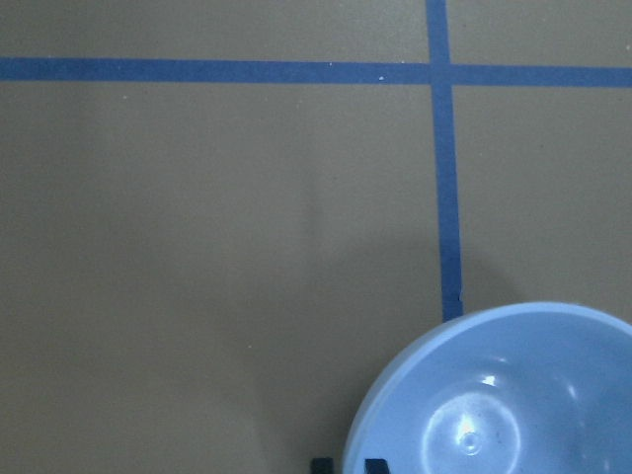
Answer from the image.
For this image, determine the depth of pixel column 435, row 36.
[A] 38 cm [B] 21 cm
B

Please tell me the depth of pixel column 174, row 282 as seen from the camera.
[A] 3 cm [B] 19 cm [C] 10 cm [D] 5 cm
B

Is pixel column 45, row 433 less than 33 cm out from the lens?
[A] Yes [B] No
A

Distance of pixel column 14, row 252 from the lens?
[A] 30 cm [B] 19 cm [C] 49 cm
B

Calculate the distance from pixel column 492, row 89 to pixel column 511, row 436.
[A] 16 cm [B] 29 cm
A

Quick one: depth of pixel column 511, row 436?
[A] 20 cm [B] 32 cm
A

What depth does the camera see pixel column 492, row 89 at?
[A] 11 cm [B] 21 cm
B

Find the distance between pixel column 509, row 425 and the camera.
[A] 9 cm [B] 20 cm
B

